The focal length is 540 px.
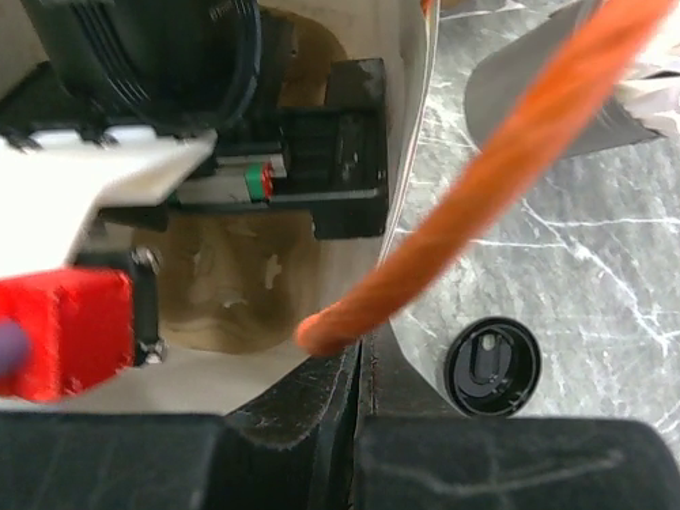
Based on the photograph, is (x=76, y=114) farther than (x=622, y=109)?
No

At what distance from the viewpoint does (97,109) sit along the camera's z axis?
0.152 metres

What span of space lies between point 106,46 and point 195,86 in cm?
2.3

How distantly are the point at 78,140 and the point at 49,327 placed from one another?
7.3 centimetres

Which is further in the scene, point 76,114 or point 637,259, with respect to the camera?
point 637,259

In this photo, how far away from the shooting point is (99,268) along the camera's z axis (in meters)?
0.112

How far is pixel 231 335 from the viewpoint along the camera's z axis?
12.83 inches

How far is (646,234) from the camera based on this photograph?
20.05 inches

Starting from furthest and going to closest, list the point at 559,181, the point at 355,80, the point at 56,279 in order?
the point at 559,181, the point at 355,80, the point at 56,279

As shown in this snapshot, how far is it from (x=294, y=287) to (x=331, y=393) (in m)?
0.252

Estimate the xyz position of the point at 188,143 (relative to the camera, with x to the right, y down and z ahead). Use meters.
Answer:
(-0.039, -0.029, 0.144)

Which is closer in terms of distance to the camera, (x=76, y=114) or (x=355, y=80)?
(x=76, y=114)

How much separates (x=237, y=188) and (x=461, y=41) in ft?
1.203

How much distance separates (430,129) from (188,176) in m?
0.326

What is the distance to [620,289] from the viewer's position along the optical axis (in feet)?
1.645

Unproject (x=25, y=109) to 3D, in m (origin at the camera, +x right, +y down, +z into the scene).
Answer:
(-0.090, -0.042, 0.160)

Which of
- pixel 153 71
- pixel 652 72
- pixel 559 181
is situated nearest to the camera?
pixel 153 71

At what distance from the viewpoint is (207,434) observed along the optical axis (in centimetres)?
3.4

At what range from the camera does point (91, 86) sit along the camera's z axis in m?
0.146

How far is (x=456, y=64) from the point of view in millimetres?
449

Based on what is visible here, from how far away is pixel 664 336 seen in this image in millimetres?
518

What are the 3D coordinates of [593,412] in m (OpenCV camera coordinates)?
(0.244, 0.152, 0.494)

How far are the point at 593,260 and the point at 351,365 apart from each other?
18.00 inches
